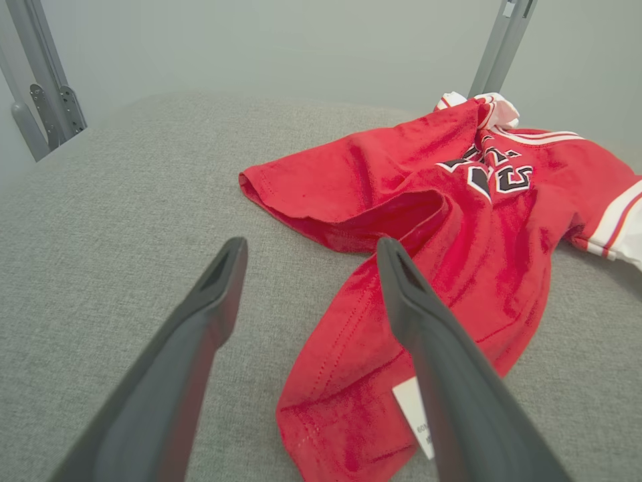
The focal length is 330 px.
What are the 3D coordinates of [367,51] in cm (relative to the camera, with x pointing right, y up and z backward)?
(9.6, 39.1, -66.7)

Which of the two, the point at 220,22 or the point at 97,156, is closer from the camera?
the point at 97,156

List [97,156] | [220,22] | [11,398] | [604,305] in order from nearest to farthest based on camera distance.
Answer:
[11,398], [604,305], [97,156], [220,22]

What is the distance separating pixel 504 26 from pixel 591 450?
2.426ft

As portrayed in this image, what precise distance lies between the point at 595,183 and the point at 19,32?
3.148ft

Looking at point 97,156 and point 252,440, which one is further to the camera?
point 97,156

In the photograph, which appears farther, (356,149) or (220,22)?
(220,22)

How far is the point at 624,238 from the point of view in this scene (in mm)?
223

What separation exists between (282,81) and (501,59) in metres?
0.459

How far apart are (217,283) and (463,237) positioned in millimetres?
165

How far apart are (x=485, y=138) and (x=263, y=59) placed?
0.538m

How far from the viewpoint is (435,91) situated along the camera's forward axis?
2.384ft

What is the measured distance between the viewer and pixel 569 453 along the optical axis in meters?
0.159

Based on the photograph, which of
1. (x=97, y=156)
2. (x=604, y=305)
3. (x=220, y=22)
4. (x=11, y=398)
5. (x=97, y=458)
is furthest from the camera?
(x=220, y=22)

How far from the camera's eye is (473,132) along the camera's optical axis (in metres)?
0.315

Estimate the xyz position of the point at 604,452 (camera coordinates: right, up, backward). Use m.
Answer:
(0.137, -0.102, -0.160)

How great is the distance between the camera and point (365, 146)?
259mm

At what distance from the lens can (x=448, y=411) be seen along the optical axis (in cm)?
6.5

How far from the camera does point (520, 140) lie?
34.0 centimetres

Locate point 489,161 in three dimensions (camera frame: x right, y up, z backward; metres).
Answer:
(0.132, 0.062, -0.261)

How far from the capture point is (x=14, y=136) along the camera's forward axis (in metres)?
0.587

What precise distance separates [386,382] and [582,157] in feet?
0.945

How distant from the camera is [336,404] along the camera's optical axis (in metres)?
0.152
